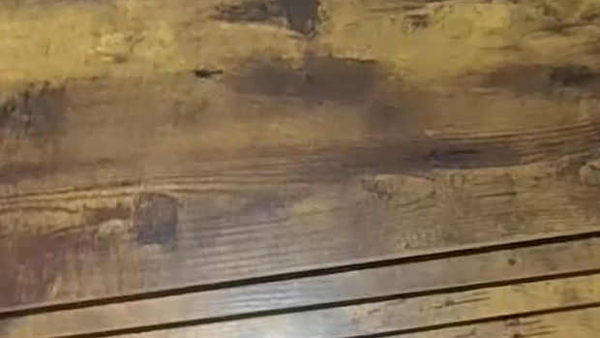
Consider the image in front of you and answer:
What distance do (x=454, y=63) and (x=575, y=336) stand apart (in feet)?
0.633

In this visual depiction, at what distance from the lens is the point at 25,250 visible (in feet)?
1.015

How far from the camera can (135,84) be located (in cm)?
37.6

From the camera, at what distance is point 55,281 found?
303 millimetres

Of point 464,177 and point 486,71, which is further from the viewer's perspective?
point 486,71

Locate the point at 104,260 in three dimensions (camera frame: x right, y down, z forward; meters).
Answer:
(-0.105, 0.049, 0.313)

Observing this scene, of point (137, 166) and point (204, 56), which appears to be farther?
point (204, 56)

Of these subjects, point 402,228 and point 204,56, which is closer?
point 402,228

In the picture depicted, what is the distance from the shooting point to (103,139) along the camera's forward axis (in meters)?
0.352

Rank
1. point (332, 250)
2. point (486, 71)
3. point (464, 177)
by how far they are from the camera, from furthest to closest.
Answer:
point (486, 71)
point (464, 177)
point (332, 250)

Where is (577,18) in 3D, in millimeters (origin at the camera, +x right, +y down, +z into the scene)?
(201, -107, 462)

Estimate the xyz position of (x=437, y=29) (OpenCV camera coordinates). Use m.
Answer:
(0.095, -0.096, 0.437)

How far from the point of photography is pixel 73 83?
37.0 centimetres

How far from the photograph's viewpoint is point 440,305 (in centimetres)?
35.5

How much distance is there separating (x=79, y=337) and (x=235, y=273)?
0.089m

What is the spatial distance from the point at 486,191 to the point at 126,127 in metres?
0.221

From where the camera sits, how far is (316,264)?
0.334m

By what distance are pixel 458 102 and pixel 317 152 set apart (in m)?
0.105

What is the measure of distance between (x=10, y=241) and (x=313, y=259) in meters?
0.165

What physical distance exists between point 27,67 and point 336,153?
7.82 inches

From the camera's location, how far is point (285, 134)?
372mm

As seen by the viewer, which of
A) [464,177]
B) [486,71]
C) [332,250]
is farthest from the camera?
[486,71]

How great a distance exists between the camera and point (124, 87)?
37.4 cm
